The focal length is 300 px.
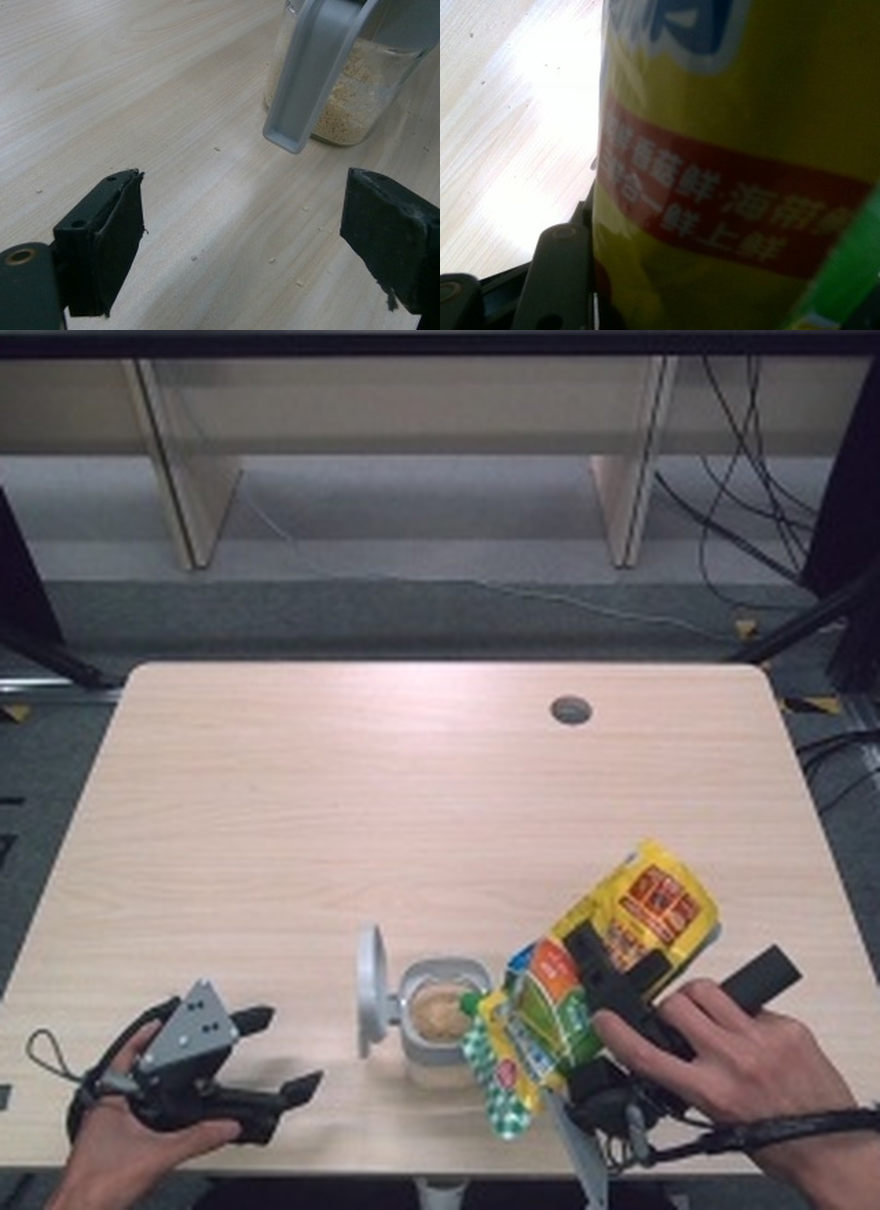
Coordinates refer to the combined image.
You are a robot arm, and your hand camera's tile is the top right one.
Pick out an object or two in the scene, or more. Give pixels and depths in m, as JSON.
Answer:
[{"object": "bag", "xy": [767, 137], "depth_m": 0.047}]

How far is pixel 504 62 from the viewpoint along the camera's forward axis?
21.7 centimetres

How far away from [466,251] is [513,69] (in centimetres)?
21.8

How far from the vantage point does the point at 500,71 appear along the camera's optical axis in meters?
0.218

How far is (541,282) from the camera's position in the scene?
0.062 meters

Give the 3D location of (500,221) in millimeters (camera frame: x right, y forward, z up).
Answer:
(-182, 329, -65)

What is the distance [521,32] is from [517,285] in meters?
0.204

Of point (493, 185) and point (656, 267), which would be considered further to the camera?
point (493, 185)

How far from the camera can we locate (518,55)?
224mm

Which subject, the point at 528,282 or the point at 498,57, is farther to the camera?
the point at 498,57

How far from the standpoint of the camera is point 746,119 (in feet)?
0.154

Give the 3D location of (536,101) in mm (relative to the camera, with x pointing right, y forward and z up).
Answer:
(-110, 262, 57)

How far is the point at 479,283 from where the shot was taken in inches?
2.51

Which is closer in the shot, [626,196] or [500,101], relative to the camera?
[626,196]

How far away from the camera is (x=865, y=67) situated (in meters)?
0.043

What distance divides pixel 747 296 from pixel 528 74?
241mm

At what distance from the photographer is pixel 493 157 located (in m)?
0.261
